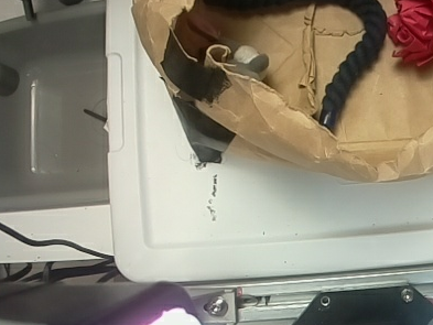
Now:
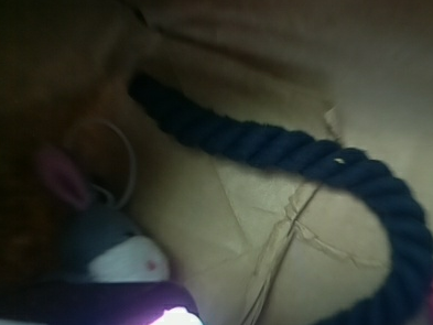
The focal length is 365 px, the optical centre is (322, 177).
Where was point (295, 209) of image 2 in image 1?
[309, 19]
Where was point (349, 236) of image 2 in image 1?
[340, 22]
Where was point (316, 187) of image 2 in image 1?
[314, 5]
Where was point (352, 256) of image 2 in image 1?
[345, 31]
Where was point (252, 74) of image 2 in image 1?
out of view
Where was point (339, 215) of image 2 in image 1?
[331, 15]
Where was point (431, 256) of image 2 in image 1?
[380, 8]
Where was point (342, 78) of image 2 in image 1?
out of view
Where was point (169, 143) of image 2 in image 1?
[233, 18]
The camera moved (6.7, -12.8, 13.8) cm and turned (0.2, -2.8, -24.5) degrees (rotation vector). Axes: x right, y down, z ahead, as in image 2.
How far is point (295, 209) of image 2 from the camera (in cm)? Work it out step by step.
In image 1: (309, 19)
Lens distortion: small
With the camera's turn undone = (309, 19) rotated by (-0.2, 2.8, 24.5) degrees = (393, 32)
Shift in y = 32 - 209 = -177 px
Pixels from centre = 32 - 177 = -145 px
Depth = (focal length * move down - pixels from centre * move ahead) / shift = (365 * (-12.8) - (-145) * 13.8) / (-177) = (-4672 - (-2001)) / (-177) = -2671 / (-177) = 15.1 cm
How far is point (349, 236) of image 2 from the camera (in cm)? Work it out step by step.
In image 1: (340, 22)
Lens distortion: small
With the camera's turn undone = (340, 22) rotated by (-0.2, 2.8, 24.5) degrees = (420, 48)
Shift in y = 48 - 236 = -188 px
Pixels from centre = 48 - 177 = -129 px
Depth = (focal length * move down - pixels from centre * move ahead) / shift = (365 * (-12.8) - (-129) * 13.8) / (-188) = (-4672 - (-1780.2)) / (-188) = -2891.8 / (-188) = 15.4 cm
